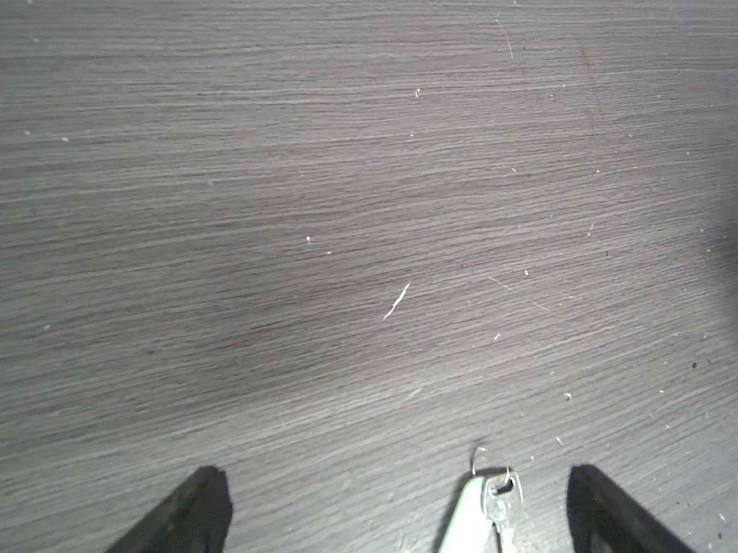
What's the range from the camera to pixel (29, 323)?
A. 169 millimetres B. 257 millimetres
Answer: A
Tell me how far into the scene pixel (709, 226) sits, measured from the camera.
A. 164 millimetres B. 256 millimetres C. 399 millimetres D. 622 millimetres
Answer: B
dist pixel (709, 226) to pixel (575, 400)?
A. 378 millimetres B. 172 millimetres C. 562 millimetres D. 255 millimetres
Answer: B
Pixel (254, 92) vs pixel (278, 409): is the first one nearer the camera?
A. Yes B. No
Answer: B
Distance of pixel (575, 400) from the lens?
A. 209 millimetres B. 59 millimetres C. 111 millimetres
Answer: A
